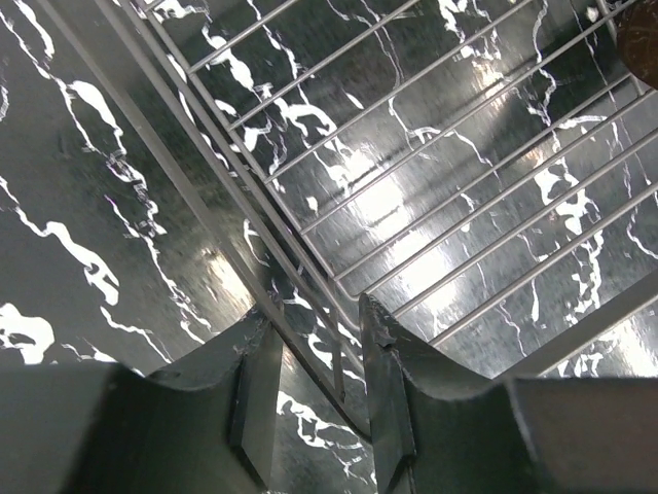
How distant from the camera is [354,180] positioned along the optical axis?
22.4cm

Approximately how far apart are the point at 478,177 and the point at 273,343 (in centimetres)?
17.4

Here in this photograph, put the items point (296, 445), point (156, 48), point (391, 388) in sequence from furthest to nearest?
1. point (296, 445)
2. point (156, 48)
3. point (391, 388)

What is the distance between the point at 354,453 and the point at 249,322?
0.186 m

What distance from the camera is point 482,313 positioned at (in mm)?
248

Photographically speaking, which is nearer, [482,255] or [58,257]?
[58,257]

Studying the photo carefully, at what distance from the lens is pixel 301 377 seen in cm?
24.1

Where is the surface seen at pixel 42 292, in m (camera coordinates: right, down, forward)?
(-0.156, 0.023, 0.214)

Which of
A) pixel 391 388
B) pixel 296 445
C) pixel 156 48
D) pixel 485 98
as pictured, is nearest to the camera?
pixel 391 388

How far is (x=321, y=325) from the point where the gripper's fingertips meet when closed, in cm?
9.1

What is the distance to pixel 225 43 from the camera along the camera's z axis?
0.203 meters

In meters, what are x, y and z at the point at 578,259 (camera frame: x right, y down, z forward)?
(0.155, 0.006, 0.249)

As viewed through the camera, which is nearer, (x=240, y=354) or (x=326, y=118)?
(x=240, y=354)

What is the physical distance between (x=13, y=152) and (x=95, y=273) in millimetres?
71

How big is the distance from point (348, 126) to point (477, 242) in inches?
4.03

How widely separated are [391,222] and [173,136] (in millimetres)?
127

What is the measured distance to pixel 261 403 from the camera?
0.087m

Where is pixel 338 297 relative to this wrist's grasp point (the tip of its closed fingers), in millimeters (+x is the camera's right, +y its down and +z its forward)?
(7, 8, 86)

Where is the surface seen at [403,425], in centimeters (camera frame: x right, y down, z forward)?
(1.3, 3.1, 7.0)

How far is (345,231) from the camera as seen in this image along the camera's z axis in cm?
22.8

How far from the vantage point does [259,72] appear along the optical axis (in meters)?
0.208

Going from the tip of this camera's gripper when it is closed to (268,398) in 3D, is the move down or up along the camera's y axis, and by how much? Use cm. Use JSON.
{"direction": "down", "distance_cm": 1.7}

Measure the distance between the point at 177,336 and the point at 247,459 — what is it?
6.77 inches

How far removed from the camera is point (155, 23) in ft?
0.649

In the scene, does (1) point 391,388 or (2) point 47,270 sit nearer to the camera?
(1) point 391,388

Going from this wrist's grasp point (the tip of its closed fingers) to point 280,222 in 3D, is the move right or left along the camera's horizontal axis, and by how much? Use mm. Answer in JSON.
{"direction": "left", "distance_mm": 26}

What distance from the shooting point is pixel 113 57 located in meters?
0.196
